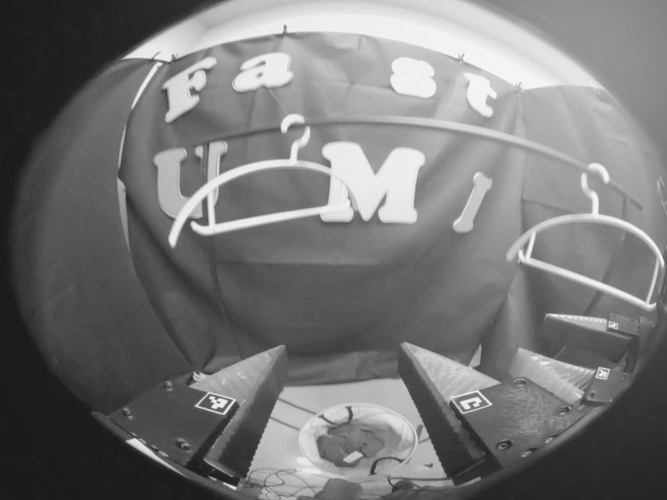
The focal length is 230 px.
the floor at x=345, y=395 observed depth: 104.2 centimetres
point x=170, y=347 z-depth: 79.6 centimetres
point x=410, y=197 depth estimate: 69.2 centimetres
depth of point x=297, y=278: 76.4 centimetres
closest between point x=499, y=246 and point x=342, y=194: point x=342, y=194
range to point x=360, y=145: 61.9 centimetres
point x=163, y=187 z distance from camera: 56.9 centimetres
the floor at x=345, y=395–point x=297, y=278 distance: 91.8 centimetres
